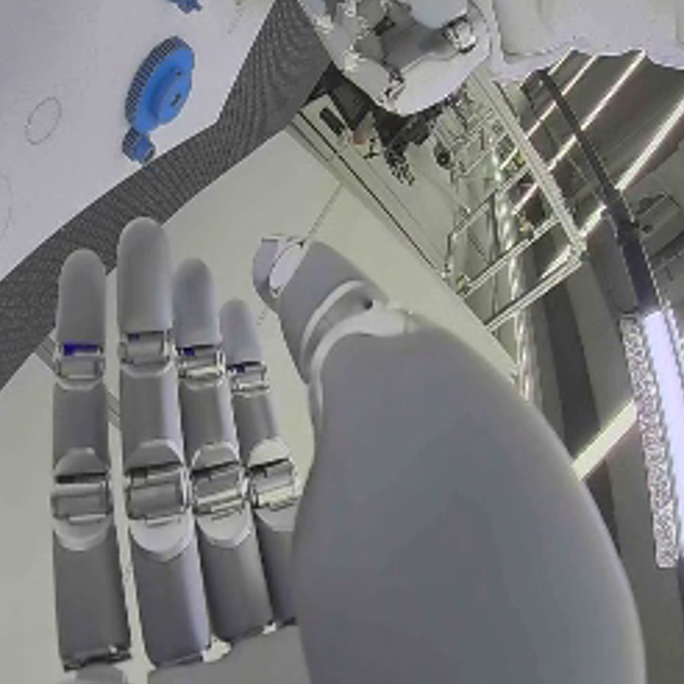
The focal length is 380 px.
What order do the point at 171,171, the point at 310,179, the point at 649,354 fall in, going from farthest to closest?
the point at 310,179 → the point at 649,354 → the point at 171,171

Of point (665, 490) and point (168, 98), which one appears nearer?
point (168, 98)

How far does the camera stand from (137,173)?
0.307 meters

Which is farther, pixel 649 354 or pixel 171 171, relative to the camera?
pixel 649 354

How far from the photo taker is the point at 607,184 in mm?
613

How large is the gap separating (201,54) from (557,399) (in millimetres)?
2462

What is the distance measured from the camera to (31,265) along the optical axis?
0.724 ft

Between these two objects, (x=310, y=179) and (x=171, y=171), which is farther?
(x=310, y=179)

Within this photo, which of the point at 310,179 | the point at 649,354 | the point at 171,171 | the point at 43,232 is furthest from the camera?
the point at 310,179

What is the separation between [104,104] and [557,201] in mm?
1314

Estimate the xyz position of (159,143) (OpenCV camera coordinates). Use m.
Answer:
(-0.162, -0.147, 0.302)

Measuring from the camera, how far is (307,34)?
17.28 inches

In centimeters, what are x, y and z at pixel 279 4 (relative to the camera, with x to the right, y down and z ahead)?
(-6.1, -27.2, 32.2)

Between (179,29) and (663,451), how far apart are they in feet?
2.302

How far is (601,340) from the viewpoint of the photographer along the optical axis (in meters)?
2.032

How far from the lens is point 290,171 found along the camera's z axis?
1082 mm

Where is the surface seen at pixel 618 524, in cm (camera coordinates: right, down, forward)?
(143.6, 71.0, 152.4)

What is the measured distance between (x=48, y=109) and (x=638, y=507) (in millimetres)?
2195

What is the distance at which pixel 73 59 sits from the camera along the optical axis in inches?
5.78

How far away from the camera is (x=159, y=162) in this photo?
0.335 metres

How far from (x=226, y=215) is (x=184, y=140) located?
62.5 cm

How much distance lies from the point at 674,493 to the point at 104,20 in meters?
0.725

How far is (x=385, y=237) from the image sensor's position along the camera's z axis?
114.9 cm
